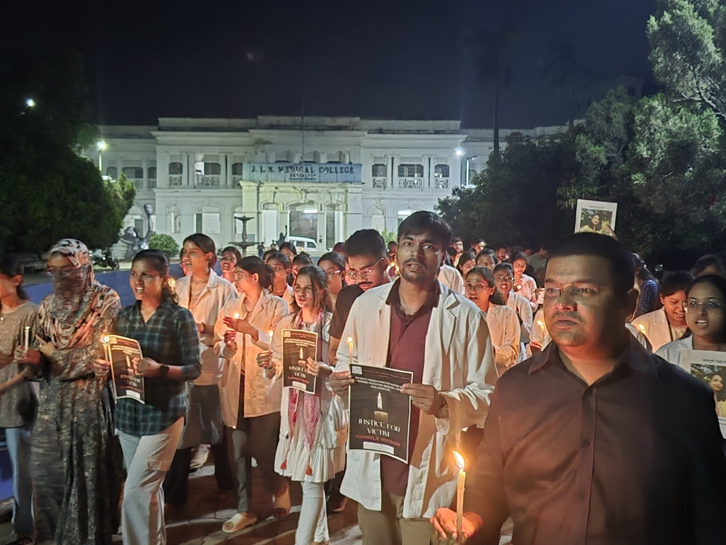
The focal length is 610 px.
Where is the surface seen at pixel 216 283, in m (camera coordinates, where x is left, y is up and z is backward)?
(1.34, -0.10, -5.55)

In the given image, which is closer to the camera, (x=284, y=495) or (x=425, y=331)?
(x=425, y=331)

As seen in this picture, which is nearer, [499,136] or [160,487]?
[160,487]

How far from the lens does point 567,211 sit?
1978 cm

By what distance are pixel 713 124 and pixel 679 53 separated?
5.18 feet

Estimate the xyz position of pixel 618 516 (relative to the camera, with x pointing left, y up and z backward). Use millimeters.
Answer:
(-763, -728, -1812)

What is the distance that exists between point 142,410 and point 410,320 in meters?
1.87

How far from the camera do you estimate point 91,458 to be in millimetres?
3912

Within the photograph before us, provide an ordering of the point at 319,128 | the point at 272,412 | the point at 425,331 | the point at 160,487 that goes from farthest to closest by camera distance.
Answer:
the point at 319,128
the point at 272,412
the point at 160,487
the point at 425,331

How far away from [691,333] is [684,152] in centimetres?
1007

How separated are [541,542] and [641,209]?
15.8 m

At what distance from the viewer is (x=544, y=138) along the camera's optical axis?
76.7 feet

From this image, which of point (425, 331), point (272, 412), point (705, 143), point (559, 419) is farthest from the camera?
point (705, 143)

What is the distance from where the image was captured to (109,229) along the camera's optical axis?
24.1m

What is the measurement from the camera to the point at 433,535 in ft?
9.62

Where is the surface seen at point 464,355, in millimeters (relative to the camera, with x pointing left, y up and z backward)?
(-509, -418, -3045)

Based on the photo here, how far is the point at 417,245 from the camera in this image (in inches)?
120

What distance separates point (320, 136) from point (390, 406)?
49212 mm

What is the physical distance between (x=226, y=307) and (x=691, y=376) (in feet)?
13.6

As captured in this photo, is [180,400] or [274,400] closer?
[180,400]

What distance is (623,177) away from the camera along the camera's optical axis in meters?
16.7

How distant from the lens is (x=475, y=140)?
51.1 meters

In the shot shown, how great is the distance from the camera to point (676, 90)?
491 inches
